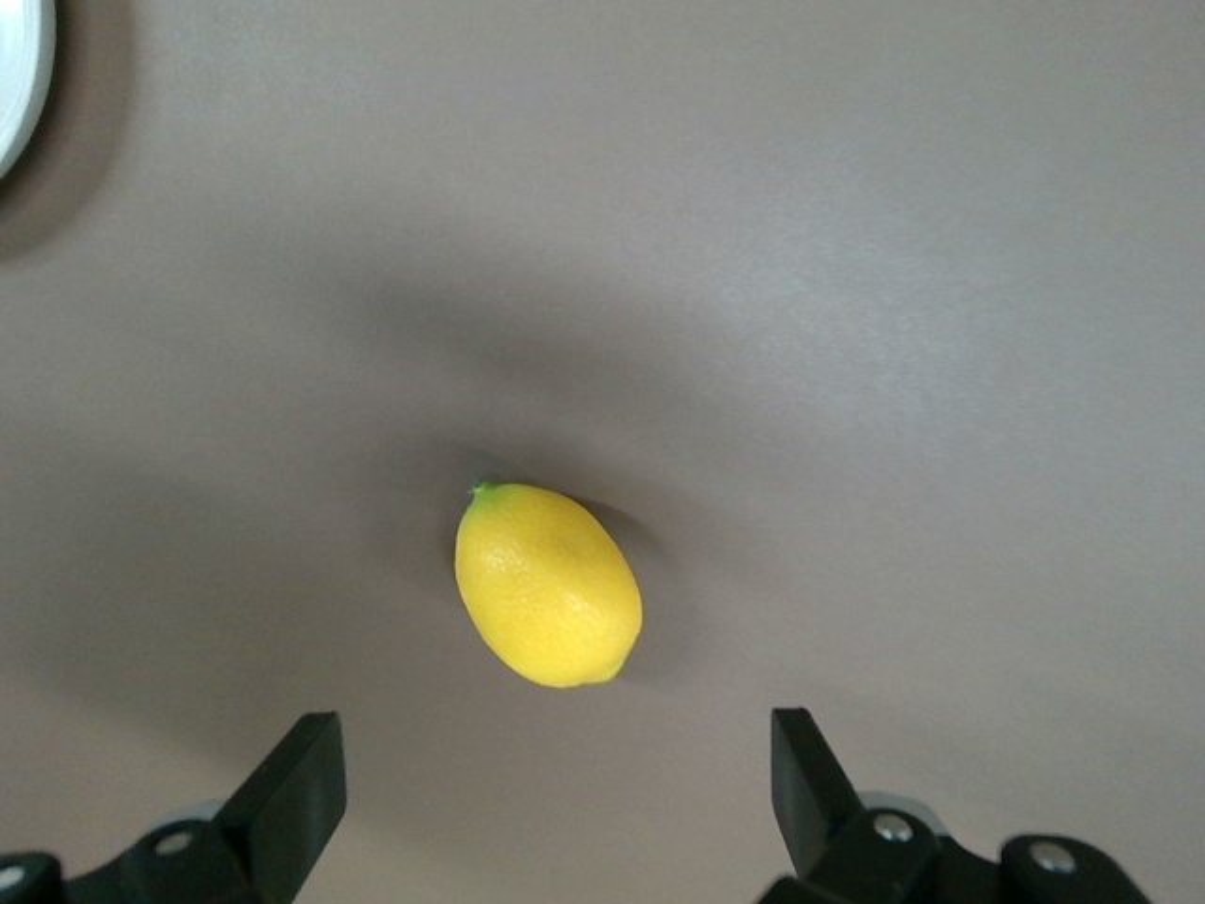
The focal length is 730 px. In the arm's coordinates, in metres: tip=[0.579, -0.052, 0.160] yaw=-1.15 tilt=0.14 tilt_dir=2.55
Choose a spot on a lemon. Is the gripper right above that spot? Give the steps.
Lemon: at (550, 592)
Going straight down, the gripper lands at: (616, 542)
Offset right in the picture ~ -0.023 m
Offset up in the picture ~ -0.012 m
Picture right, in the arm's axes = (cos(yaw), sin(yaw)) = (cos(-1.15), sin(-1.15)) = (0.408, -0.913)
Picture up, in the arm's axes = (-sin(yaw), cos(yaw)) = (0.913, 0.408)
Move = offset right * picture right + offset up * picture up = -0.023 * (0.408, -0.913) + (-0.012) * (0.913, 0.408) = (-0.020, 0.016) m
Target = tip + move = (0.579, -0.052) + (-0.020, 0.016) = (0.559, -0.036) m
Length of the move = sqrt((-0.020)**2 + 0.016**2) = 0.026 m
Lined up (within 0.02 m)? 0.026 >= 0.02, so no
